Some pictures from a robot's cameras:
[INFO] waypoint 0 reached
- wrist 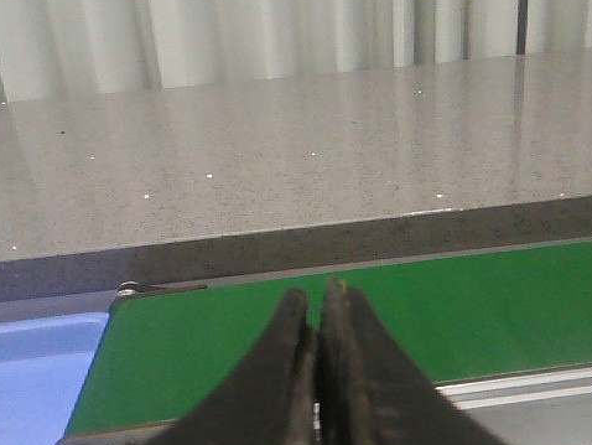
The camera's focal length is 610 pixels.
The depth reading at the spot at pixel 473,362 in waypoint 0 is 39.9 cm.
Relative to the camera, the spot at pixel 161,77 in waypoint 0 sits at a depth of 114.6 cm.
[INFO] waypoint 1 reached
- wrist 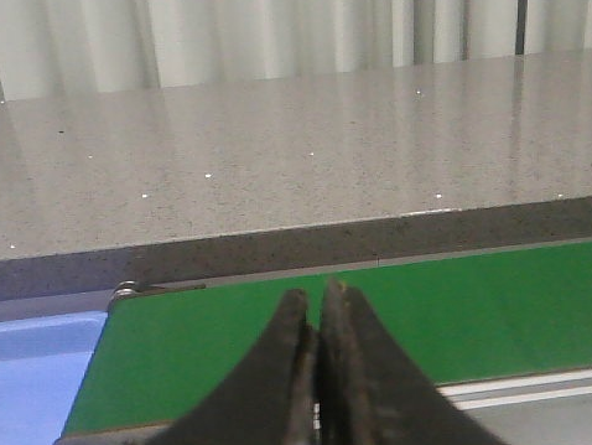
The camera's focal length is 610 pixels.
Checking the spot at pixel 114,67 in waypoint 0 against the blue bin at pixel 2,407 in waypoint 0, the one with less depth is the blue bin at pixel 2,407 in waypoint 0.
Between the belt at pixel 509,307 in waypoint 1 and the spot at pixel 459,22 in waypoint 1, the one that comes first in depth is the belt at pixel 509,307 in waypoint 1.
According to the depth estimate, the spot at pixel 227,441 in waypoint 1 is 6.5 cm from the camera.
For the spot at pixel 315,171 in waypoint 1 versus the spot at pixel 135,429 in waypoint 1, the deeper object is the spot at pixel 315,171 in waypoint 1.
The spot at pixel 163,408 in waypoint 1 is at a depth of 39.3 cm.
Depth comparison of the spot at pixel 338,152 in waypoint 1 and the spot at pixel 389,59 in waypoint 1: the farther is the spot at pixel 389,59 in waypoint 1.
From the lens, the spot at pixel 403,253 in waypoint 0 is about 56.5 cm away.
